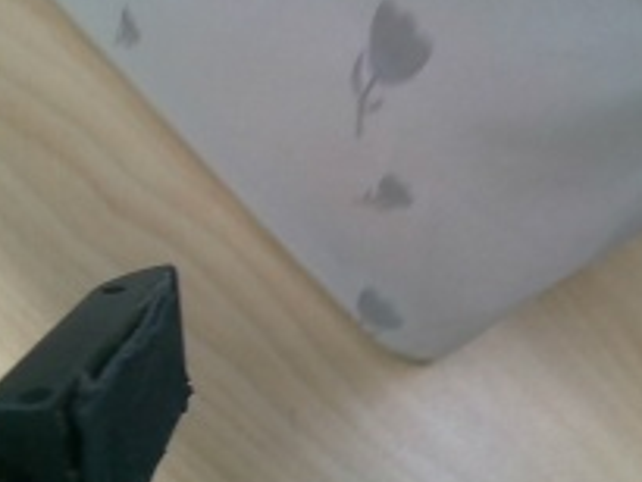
* **the surface at (x=286, y=374)–the surface at (x=314, y=358) distance:** 0.012 m
* **farther from camera (the surface at (x=314, y=358) vs the surface at (x=383, y=239)):** the surface at (x=314, y=358)
* **estimated depth of the surface at (x=346, y=120):** 0.189 m
* **the surface at (x=286, y=374) camera distance:** 0.241 m
* **more distant of the surface at (x=311, y=148) / the surface at (x=555, y=161):** the surface at (x=311, y=148)
* **depth reading for the surface at (x=465, y=248):** 0.189 m
* **d(the surface at (x=311, y=148), the surface at (x=346, y=120)):** 0.021 m
